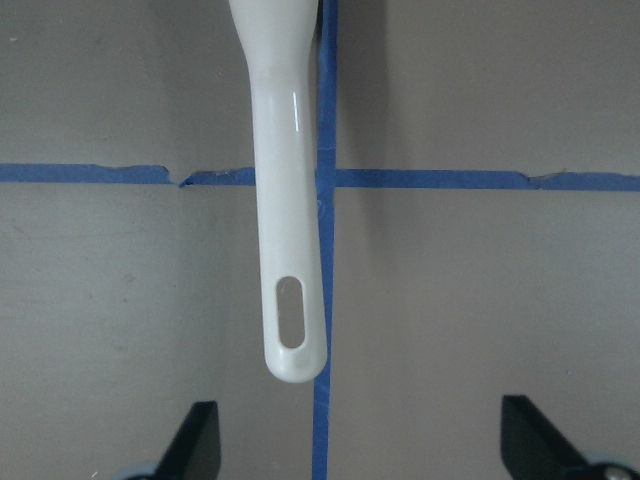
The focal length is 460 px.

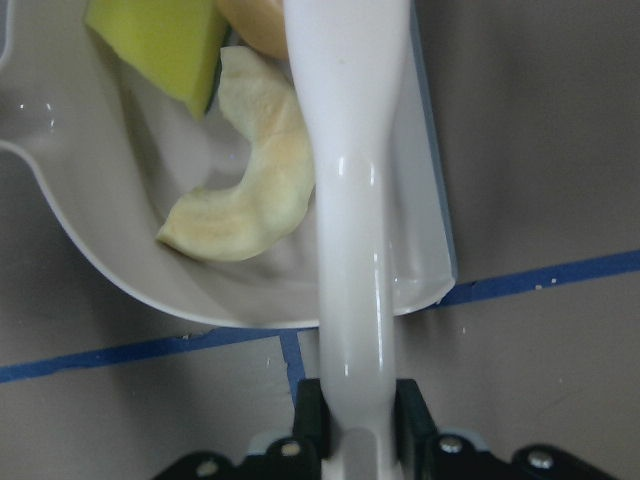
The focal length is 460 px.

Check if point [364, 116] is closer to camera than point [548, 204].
yes
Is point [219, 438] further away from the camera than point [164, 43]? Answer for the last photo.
yes
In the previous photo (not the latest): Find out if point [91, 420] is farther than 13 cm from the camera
yes
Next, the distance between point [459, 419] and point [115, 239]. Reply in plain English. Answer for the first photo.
The distance separating point [459, 419] and point [115, 239] is roughly 23.2 cm.
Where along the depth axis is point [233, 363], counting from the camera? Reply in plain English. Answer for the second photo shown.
The range from the camera to point [233, 363] is 25.3 cm.
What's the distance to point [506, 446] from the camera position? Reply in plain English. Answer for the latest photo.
Point [506, 446] lies at roughly 23.5 cm from the camera.
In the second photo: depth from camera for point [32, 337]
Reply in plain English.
In camera coordinates, point [32, 337] has a depth of 27.0 cm.
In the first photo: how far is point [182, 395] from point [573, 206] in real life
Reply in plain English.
Between point [573, 206] and point [182, 395], the distance is 25.2 cm.
